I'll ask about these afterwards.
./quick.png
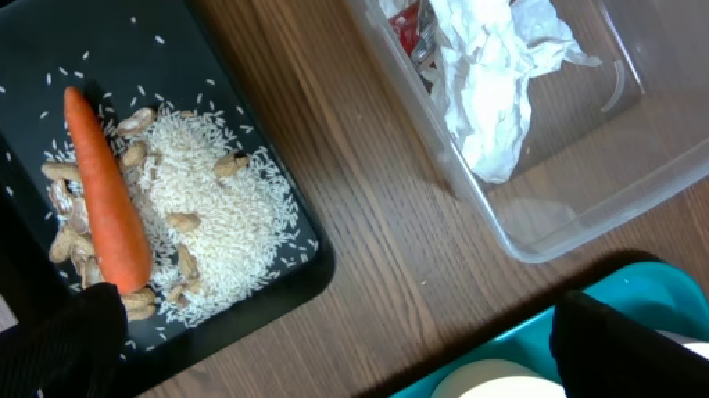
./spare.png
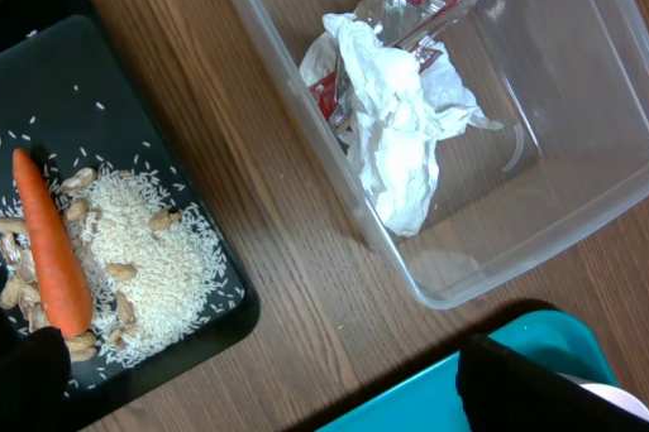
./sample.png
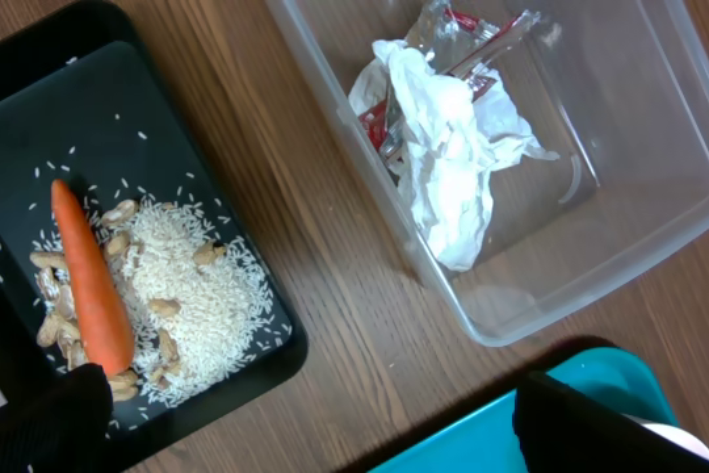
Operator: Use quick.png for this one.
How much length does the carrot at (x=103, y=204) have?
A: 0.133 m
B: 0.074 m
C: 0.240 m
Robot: A
